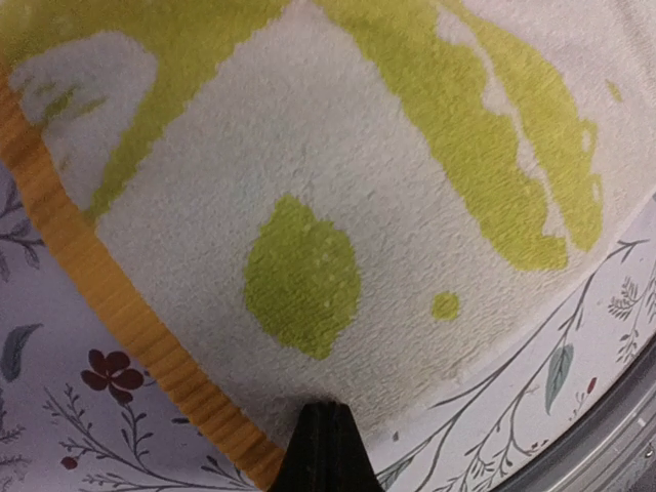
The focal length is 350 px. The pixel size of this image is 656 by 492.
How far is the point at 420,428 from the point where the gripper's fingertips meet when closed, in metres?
0.035

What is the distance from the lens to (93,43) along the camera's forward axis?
6.8cm

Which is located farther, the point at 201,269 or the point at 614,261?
the point at 614,261

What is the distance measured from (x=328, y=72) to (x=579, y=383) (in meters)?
0.158

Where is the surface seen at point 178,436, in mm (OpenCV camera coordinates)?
(-45, 59, 89)

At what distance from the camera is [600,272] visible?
10.9 cm

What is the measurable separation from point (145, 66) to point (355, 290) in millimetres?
80

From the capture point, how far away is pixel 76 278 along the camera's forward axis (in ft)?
0.253

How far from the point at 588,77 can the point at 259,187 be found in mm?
125

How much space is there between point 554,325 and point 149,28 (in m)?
0.160

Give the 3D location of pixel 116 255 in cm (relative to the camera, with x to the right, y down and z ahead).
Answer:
(-5.3, 0.4, 7.8)

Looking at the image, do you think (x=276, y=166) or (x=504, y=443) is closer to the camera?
(x=276, y=166)

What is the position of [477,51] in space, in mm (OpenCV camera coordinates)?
(45, -56, 86)

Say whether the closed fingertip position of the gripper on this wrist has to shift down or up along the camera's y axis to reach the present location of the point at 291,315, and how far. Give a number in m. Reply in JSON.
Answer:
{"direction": "up", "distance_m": 0.033}

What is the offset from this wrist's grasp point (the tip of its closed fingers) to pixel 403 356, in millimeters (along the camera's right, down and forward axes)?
(22, -19, 2)

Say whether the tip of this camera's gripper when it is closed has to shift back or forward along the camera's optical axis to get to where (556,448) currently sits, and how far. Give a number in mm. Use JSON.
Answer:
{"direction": "forward", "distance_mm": 36}

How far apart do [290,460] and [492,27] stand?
13.0 cm

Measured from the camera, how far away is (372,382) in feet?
0.313

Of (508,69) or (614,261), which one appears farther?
(614,261)

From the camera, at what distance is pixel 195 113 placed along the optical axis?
0.251ft

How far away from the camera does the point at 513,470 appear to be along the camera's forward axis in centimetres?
11.9

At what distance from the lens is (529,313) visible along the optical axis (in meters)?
0.103

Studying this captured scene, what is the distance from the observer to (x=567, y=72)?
9.3cm

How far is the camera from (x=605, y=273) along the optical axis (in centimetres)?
10.9

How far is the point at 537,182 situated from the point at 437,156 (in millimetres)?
38
